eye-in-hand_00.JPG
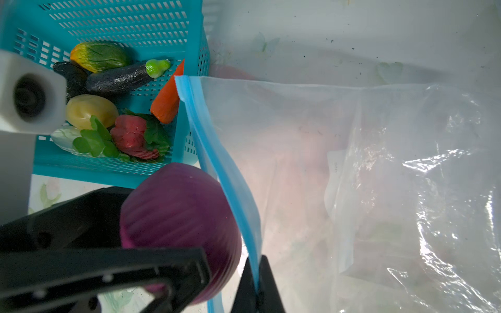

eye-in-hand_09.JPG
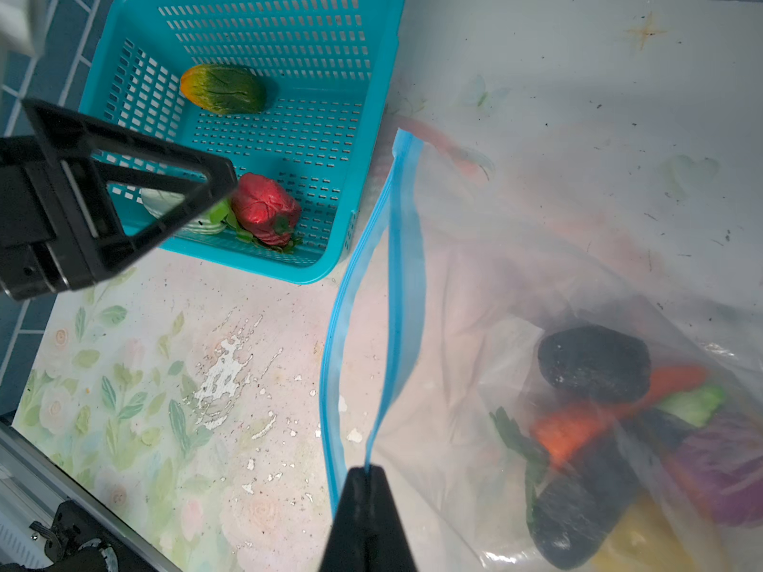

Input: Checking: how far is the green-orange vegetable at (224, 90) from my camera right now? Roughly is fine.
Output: Roughly 16 in.
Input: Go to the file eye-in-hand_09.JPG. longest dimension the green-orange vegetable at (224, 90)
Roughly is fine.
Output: Roughly 5 in.
